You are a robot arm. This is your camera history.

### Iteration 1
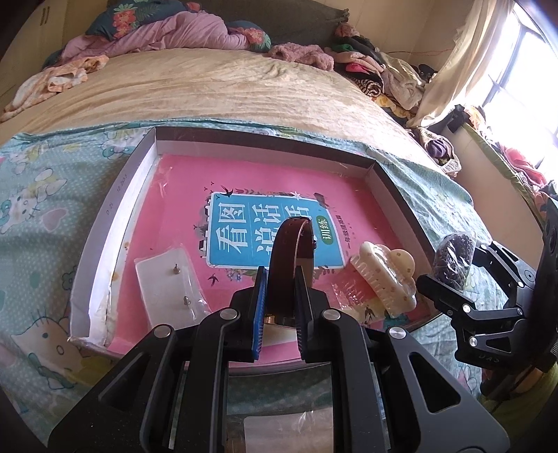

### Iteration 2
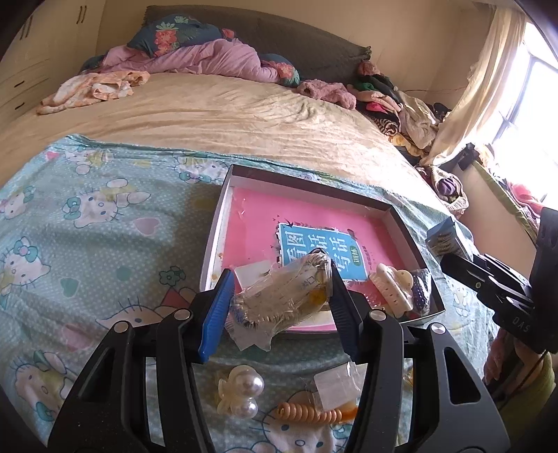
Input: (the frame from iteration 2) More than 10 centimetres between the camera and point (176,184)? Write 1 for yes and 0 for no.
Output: 1
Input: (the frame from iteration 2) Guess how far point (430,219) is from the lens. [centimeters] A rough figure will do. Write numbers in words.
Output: Forty-eight centimetres.
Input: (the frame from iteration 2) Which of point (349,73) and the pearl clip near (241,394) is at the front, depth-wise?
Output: The pearl clip near (241,394).
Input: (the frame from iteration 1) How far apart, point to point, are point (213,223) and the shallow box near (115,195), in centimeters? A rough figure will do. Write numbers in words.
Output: Nine centimetres.
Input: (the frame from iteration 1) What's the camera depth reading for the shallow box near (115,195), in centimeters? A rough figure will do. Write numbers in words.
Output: Thirteen centimetres.
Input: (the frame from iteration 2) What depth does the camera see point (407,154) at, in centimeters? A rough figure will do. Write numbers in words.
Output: One hundred forty-eight centimetres.
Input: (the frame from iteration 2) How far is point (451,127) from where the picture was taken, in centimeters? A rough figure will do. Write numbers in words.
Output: One hundred twenty-two centimetres.
